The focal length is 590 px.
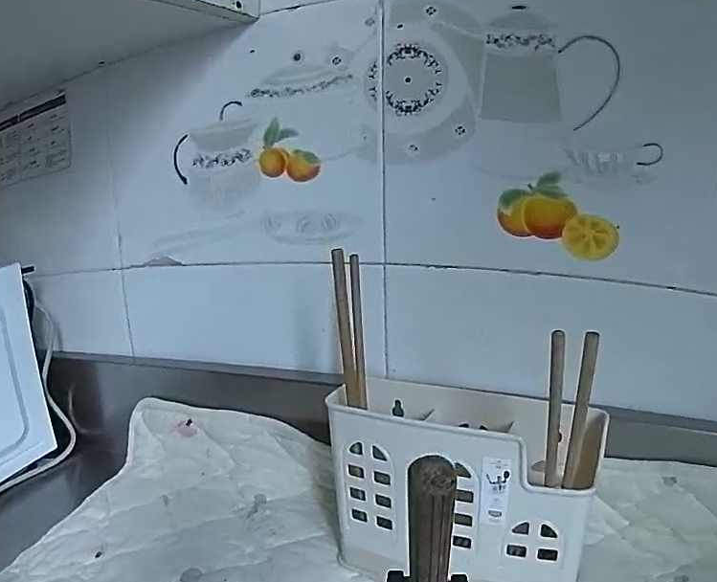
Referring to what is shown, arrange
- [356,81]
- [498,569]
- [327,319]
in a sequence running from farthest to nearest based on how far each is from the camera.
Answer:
[327,319] → [356,81] → [498,569]

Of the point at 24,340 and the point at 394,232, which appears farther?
the point at 24,340

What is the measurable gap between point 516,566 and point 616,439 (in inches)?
5.88

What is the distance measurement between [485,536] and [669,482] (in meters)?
0.172

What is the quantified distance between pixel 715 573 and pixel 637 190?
321 millimetres

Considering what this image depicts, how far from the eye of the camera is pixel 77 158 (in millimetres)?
662

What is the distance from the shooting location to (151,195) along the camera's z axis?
622 millimetres

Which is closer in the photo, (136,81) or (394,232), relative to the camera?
(394,232)

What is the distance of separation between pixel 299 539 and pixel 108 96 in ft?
1.743

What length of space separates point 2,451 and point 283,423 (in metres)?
0.358

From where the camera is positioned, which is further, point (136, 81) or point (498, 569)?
point (136, 81)

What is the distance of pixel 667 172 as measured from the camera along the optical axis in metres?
0.413

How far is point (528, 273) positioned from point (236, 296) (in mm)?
292

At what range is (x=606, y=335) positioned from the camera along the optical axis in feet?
1.494

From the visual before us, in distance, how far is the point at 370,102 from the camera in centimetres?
50.4

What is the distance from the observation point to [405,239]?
51.5 cm

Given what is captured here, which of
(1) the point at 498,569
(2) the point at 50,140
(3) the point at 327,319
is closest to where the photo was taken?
(1) the point at 498,569

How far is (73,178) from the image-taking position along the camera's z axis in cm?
67.1

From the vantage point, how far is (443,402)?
1.433 ft

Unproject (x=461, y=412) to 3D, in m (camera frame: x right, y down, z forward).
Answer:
(0.077, 0.090, 0.431)

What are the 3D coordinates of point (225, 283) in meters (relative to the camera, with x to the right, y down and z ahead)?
(-0.137, -0.011, 0.603)

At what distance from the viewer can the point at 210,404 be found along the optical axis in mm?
613

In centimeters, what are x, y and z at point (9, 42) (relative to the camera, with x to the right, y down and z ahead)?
(-31.1, -24.4, 43.2)
